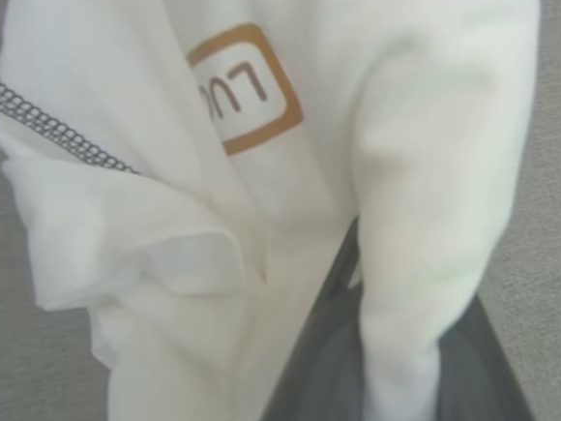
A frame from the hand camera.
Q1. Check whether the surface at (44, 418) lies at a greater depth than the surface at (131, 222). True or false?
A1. True.

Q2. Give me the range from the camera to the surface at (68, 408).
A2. The surface at (68, 408) sits about 0.169 m away.

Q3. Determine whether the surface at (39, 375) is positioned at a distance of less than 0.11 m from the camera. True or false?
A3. False.

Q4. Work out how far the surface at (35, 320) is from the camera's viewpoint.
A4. 0.170 m, roughly.

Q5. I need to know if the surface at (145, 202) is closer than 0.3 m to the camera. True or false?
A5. True.

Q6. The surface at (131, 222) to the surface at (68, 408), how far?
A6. 0.068 m

